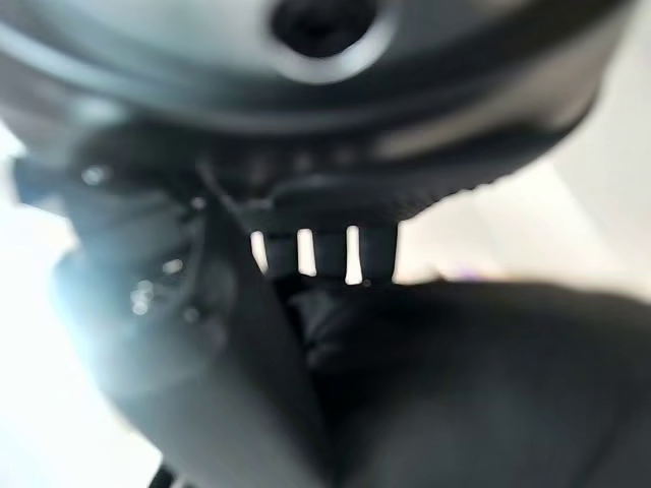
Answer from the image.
camera distance difference pixel [372, 225] vs pixel [360, 438] (centimetres) ... 2
pixel [591, 341] depth (centimetres) ... 8
front-most of pixel [530, 296], pixel [641, 399] ... pixel [641, 399]
distance from camera to pixel [357, 441] (centimetres) ... 7
depth at pixel [452, 383] (centimetres) ... 7
pixel [641, 399] → pixel [357, 441] length (centimetres) ... 6
